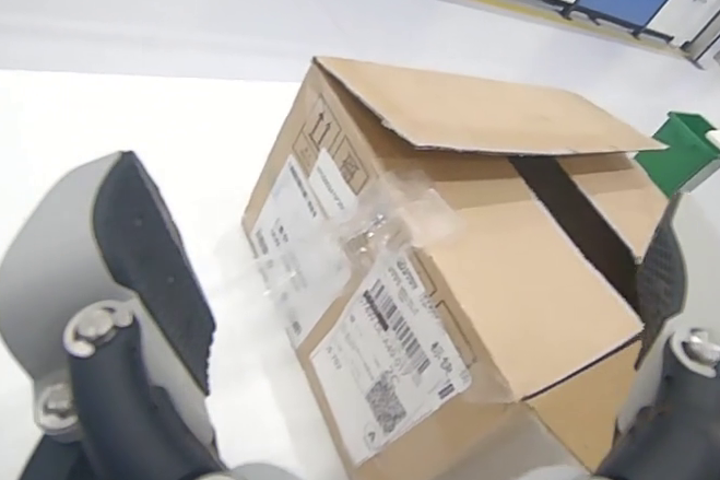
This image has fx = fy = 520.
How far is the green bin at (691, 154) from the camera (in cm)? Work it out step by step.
Actual size ≈ 23.6 cm
Edges: (660, 127), (702, 175)
Size in the image = √((702 − 660)² + (175 − 127)²) = 64 px
Distance = focal length × actual size / size in the image = 520 × 23.6 / 64 = 191.8 cm
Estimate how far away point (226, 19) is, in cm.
190.2
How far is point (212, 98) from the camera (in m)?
0.508
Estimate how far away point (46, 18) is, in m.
1.436
